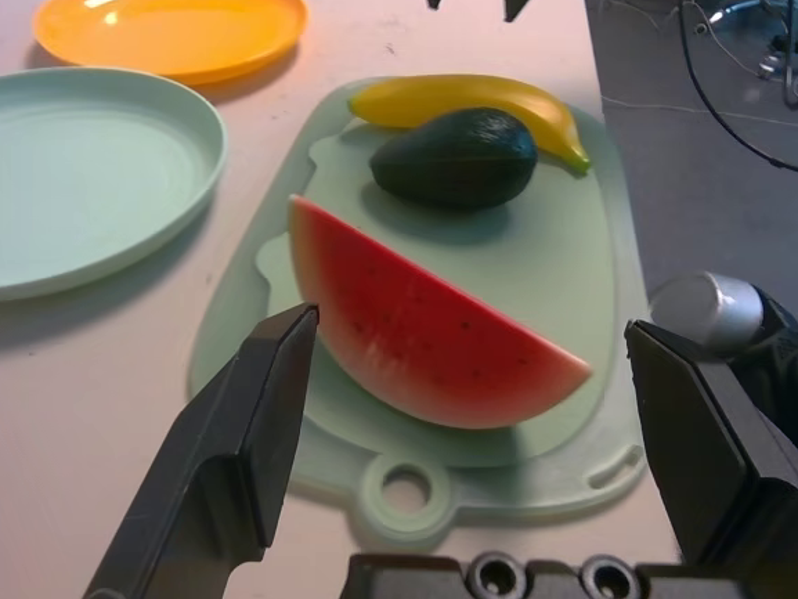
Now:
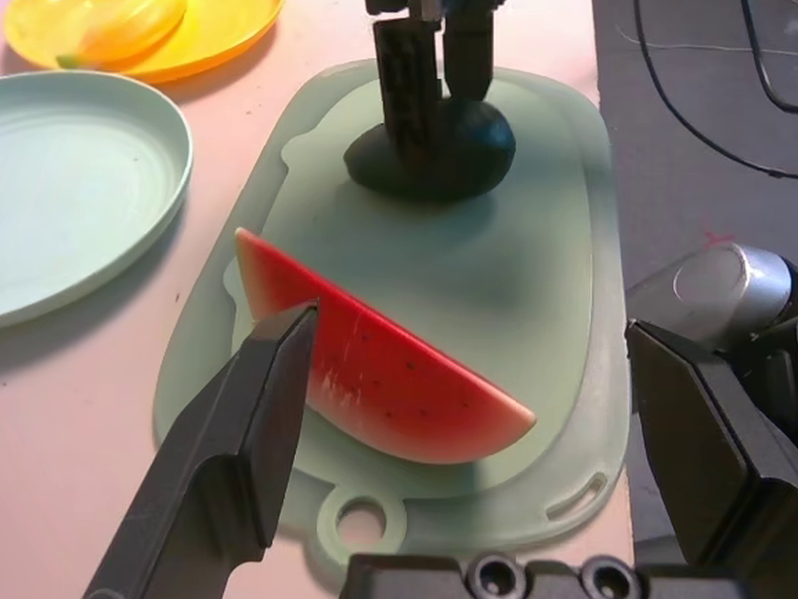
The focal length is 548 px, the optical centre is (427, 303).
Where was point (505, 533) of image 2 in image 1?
[549, 500]
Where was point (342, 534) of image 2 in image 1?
[387, 501]
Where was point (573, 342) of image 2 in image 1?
[600, 329]
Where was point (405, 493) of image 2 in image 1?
[449, 461]
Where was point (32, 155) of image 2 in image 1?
[61, 143]
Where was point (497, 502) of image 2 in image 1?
[540, 470]
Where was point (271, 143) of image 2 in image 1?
[298, 144]
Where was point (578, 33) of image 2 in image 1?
[582, 66]
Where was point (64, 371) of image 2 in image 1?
[94, 343]
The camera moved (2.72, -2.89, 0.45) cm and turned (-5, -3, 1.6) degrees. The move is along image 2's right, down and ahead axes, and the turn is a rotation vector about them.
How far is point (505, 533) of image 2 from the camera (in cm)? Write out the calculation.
Same point in image 1: (549, 500)
Lens distortion: small
Without the rotation = (549, 500) rotated by (5, 3, -1.6) degrees = (581, 446)
Disparity in y = 446 - 533 = -87 px
Pixels from centre = 446 - 303 = 143 px
Depth = (focal length * move down - pixels from centre * move ahead) / disparity = (548 * (-2.89) - 143 * 0.45) / (-87) = (-1583.72 - 64.35) / (-87) = -1648.07 / (-87) = 18.9 cm
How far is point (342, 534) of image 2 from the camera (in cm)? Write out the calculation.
Same point in image 1: (387, 501)
Lens distortion: small
Without the rotation = (387, 501) rotated by (5, 3, -1.6) degrees = (421, 449)
Disparity in y = 449 - 534 = -85 px
Pixels from centre = 449 - 303 = 146 px
Depth = (focal length * move down - pixels from centre * move ahead) / disparity = (548 * (-2.89) - 146 * 0.45) / (-85) = (-1583.72 - 65.7) / (-85) = -1649.42 / (-85) = 19.4 cm
